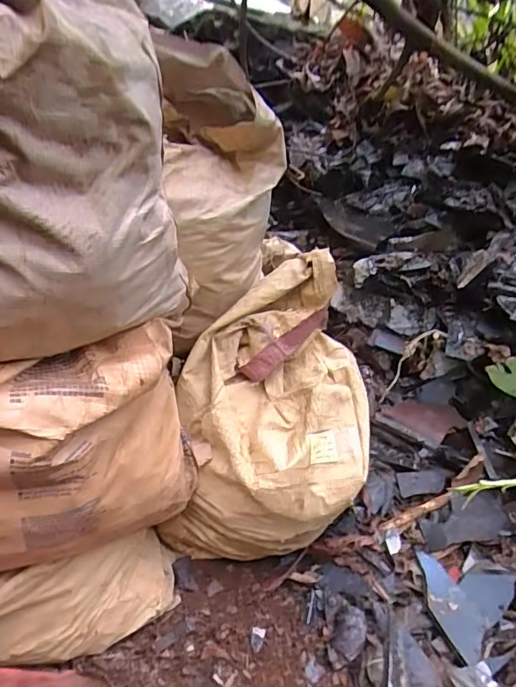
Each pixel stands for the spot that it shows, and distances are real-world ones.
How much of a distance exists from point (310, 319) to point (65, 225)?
0.376 metres

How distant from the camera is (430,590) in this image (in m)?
0.753

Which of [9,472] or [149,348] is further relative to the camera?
[149,348]

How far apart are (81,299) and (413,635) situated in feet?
2.137

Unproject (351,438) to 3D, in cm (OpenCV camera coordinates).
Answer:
(13.2, 13.3, 68.9)

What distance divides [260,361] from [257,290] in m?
0.111

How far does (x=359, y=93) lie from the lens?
1059 millimetres

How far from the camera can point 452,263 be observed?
940mm

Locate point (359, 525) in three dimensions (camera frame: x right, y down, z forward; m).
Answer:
(0.169, 0.306, 0.824)

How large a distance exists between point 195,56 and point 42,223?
0.440 metres

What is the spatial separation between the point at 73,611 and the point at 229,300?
0.472 m

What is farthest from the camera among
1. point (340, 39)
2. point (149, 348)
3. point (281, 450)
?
point (340, 39)

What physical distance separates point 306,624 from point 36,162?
714mm

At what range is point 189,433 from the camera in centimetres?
70.5

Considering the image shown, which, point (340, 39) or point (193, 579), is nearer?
point (193, 579)

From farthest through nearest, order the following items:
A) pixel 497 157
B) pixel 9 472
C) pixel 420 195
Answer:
pixel 420 195 → pixel 497 157 → pixel 9 472

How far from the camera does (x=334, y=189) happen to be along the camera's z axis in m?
1.147

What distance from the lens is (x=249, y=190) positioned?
2.339 feet

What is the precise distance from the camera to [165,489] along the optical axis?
0.613 m

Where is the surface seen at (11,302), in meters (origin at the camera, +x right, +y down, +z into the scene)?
(-0.214, -0.036, 0.428)

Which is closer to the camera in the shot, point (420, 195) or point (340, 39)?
point (420, 195)

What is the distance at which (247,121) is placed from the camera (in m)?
0.700

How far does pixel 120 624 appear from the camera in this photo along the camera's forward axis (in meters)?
0.676
